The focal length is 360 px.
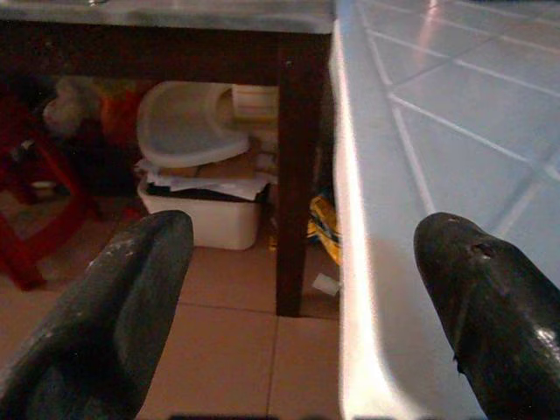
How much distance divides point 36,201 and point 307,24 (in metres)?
1.05

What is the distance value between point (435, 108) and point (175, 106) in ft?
2.97

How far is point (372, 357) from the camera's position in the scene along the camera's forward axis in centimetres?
10.9

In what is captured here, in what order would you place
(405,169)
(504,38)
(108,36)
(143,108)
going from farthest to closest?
(143,108) → (108,36) → (504,38) → (405,169)

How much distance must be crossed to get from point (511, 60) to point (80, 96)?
3.402 feet

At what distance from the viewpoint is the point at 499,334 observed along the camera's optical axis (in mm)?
65

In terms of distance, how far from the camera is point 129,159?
1.04m

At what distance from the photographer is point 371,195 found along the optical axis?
6.54 inches

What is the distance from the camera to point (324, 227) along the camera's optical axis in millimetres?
854

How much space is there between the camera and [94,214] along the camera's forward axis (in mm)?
1026

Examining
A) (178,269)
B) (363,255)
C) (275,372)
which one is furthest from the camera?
(275,372)

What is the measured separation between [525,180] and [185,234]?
16.5 cm

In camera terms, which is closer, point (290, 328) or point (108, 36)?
point (108, 36)

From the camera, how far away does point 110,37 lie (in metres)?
0.43

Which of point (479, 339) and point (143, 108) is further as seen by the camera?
point (143, 108)

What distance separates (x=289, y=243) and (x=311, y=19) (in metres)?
0.41

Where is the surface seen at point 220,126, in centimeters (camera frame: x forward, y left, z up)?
(93.8, 16.8, 22.1)

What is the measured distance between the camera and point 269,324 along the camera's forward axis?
85.4 cm

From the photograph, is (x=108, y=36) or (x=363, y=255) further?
(x=108, y=36)

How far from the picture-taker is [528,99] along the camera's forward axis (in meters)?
0.24

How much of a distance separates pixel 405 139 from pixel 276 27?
266mm

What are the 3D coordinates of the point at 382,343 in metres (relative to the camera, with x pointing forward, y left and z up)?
(0.110, -0.030, -0.041)

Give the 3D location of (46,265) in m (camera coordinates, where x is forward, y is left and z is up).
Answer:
(0.934, 0.624, -0.143)
